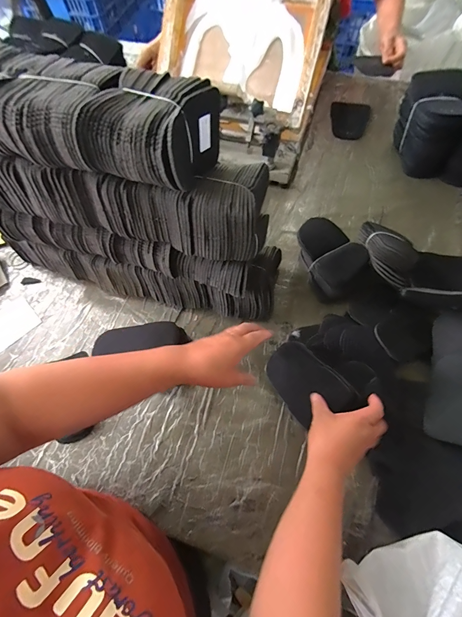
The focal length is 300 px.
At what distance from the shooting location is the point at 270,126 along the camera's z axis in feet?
2.019

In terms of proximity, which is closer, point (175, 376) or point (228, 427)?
point (175, 376)

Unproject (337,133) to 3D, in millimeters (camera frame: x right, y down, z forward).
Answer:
(287, -469, 800)

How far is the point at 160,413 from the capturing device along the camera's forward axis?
20.79 inches

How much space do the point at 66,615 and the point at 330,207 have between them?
75.1 centimetres

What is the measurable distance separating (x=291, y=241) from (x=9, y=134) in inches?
20.22

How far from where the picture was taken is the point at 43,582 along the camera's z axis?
0.669 ft

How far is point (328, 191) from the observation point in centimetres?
72.0

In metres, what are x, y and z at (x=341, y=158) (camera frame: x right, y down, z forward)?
(0.284, -0.384, 0.764)

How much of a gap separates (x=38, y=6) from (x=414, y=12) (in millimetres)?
1346

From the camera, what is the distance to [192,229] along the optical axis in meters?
0.398

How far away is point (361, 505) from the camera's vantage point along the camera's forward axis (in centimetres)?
45.7

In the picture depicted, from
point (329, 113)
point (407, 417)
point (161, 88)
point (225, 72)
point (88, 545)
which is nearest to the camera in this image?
point (88, 545)

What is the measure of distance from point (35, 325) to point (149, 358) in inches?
14.91

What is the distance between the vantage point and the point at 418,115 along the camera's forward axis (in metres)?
0.635

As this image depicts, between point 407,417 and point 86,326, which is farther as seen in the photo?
point 86,326

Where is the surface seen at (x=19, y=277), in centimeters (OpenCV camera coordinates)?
(-46.4, -6.8, 65.4)

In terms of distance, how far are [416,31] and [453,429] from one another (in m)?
1.352

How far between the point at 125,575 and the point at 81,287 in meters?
0.540

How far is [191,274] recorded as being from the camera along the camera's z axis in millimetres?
487

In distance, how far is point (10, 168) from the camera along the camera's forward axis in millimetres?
420

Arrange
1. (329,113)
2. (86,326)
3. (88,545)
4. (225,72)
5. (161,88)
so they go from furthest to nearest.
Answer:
(329,113), (225,72), (86,326), (161,88), (88,545)

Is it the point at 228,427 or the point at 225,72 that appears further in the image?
the point at 225,72
